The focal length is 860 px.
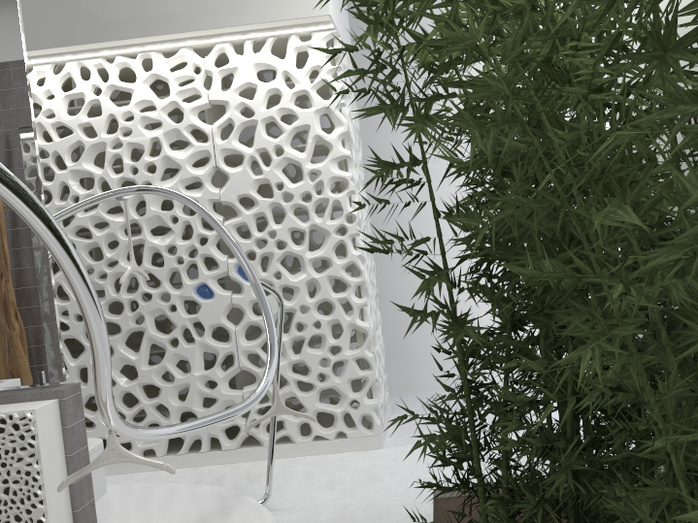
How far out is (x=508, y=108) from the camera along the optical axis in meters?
1.49

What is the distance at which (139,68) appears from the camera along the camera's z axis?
649 centimetres

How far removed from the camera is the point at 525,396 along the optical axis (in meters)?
3.09

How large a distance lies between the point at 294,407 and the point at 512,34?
20.6 feet

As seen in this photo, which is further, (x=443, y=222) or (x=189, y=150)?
(x=443, y=222)

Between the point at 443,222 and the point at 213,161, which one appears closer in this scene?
the point at 213,161

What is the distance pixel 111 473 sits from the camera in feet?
21.6

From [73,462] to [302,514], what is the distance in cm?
145

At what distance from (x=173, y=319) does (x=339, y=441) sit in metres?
1.53

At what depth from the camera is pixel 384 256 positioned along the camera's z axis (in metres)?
8.61

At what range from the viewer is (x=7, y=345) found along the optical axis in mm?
4283

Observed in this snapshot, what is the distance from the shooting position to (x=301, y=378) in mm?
6427

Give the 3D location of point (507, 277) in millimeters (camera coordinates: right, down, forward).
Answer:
(582, 57, 3137)

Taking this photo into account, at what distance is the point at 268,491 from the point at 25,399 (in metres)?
1.65

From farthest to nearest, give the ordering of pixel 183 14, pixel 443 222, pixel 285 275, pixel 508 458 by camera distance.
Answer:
1. pixel 443 222
2. pixel 285 275
3. pixel 183 14
4. pixel 508 458

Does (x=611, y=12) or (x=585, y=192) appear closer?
(x=611, y=12)

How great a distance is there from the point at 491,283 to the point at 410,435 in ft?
11.9

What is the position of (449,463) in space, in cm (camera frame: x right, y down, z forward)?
(45, 89, 377)

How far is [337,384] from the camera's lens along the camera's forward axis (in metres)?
6.40

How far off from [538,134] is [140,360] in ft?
15.3

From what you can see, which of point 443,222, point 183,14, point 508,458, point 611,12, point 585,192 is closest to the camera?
point 611,12

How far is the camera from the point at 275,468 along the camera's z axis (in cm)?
620

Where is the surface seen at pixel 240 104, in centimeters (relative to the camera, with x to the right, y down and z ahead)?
(-80, -116, 642)
